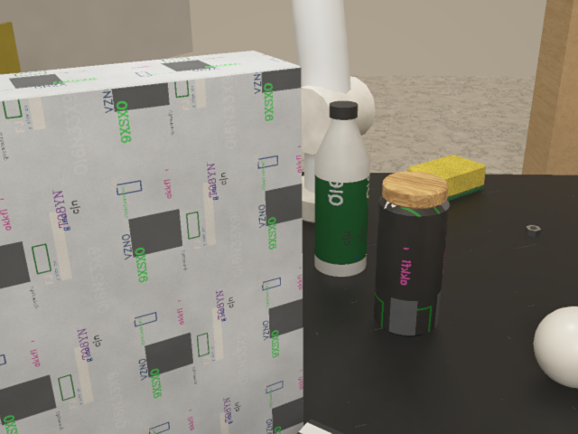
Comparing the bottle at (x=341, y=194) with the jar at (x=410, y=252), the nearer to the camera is the jar.
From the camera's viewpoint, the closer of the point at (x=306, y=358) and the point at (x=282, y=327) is the point at (x=282, y=327).
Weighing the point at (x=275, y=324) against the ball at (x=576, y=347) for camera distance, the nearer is the point at (x=275, y=324).
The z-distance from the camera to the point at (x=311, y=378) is 21.5 inches.
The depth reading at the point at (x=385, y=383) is 21.1 inches.
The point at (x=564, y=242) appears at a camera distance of 30.5 inches.
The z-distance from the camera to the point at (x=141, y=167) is 13.0 inches.
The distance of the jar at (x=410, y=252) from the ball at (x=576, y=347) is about 6.0 inches.
